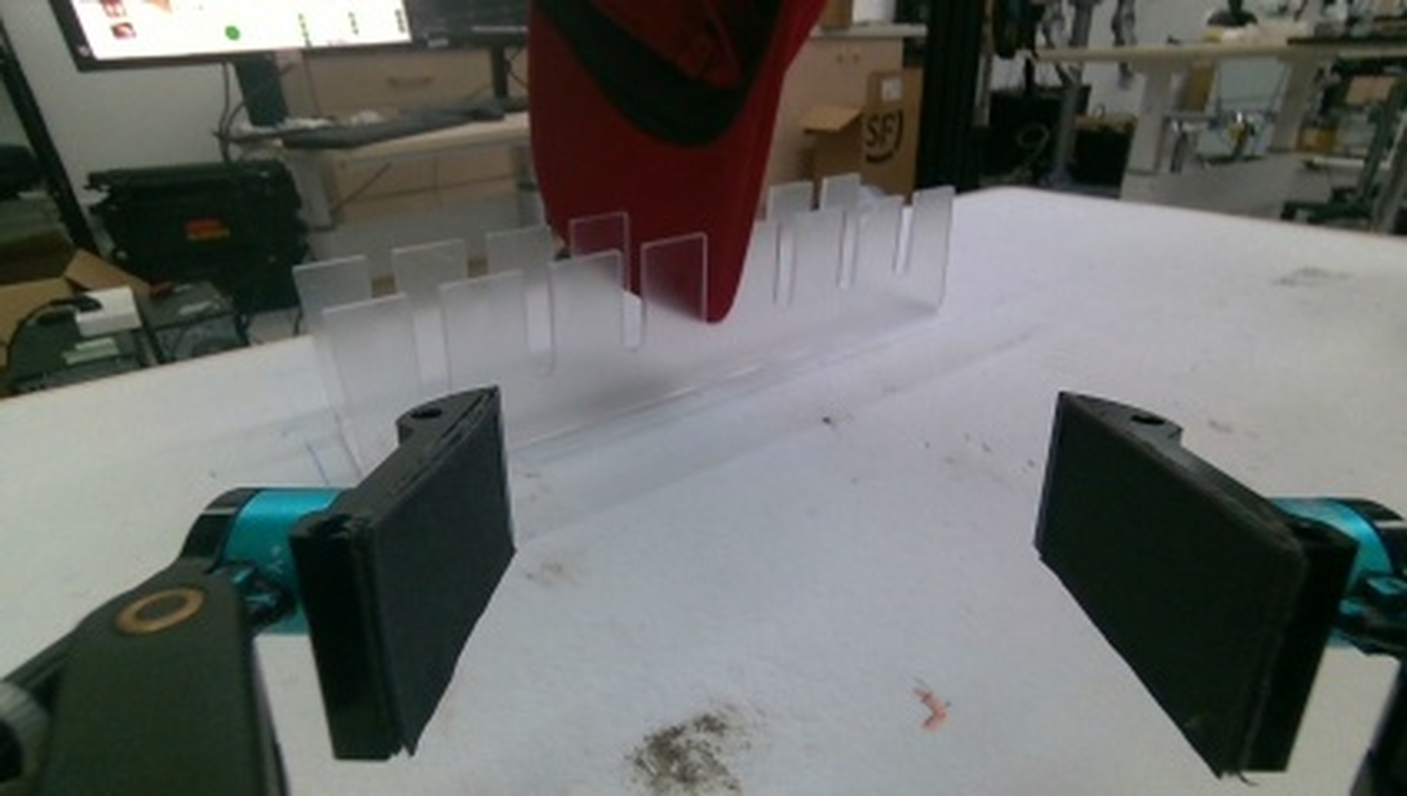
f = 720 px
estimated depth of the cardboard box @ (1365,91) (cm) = 363.7
